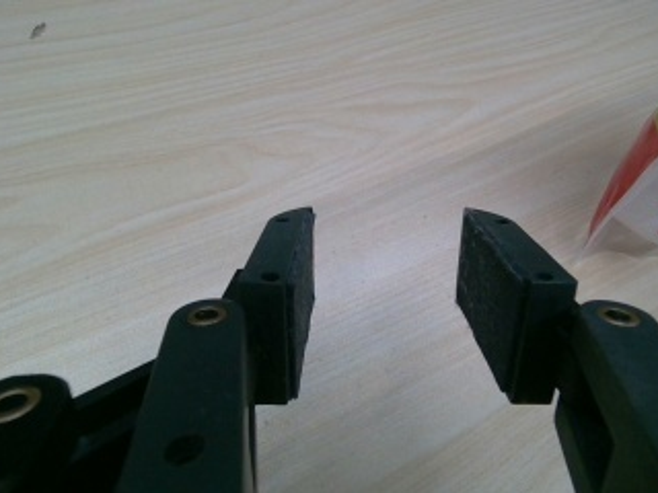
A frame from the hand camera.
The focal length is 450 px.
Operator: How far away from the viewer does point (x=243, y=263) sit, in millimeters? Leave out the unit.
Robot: 169
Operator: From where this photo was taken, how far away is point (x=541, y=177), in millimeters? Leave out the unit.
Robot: 202
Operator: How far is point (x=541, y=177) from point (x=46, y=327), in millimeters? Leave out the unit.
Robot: 207
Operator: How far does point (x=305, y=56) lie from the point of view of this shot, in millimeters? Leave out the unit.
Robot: 249
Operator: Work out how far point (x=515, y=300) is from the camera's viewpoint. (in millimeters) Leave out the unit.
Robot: 79
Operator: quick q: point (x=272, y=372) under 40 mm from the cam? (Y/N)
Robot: N
